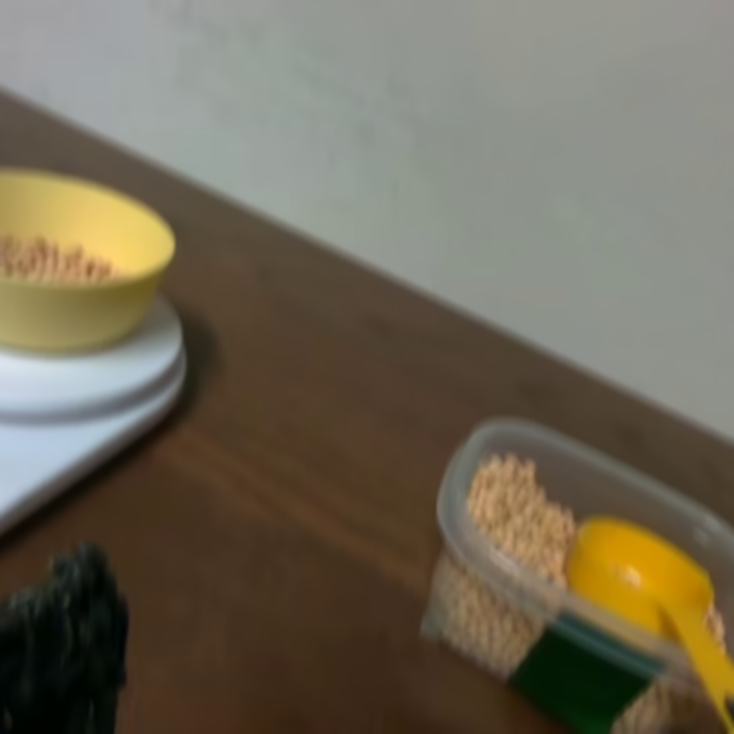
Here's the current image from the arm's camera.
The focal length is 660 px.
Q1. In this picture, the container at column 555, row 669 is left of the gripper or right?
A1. The answer is right.

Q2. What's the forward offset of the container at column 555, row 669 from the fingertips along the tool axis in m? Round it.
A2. That'd be 0.12 m.

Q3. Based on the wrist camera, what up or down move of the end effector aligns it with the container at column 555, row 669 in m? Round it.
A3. 0.15 m down.

